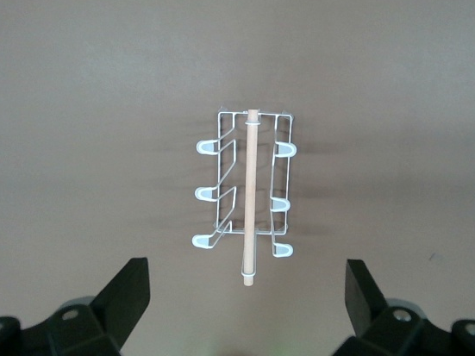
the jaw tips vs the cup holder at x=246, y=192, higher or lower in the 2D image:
Lower.
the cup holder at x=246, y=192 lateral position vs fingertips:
Left 1.9 cm.
